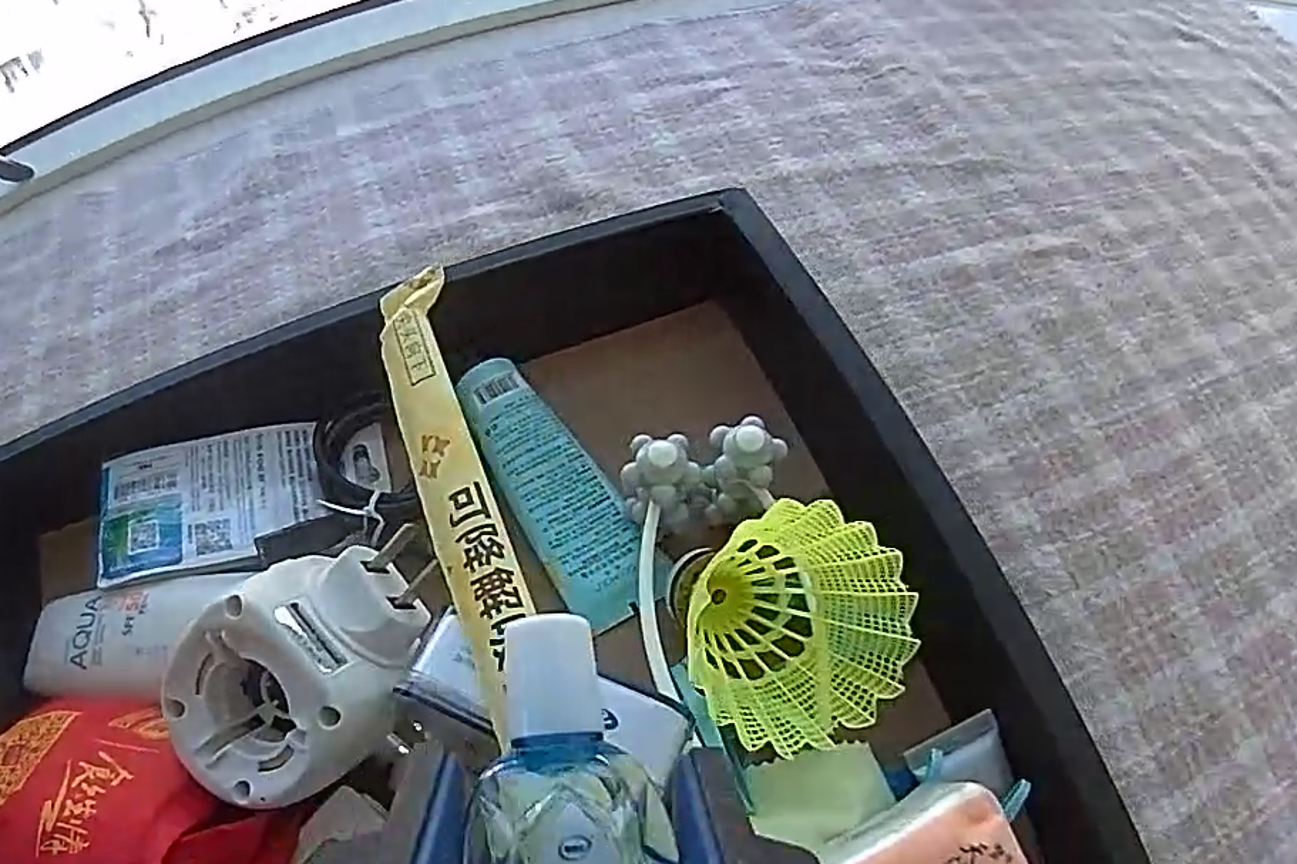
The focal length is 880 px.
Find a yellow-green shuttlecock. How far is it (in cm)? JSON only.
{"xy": [805, 604], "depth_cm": 20.1}
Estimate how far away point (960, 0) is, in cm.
45.6
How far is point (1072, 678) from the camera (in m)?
0.249
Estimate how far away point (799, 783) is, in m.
0.214
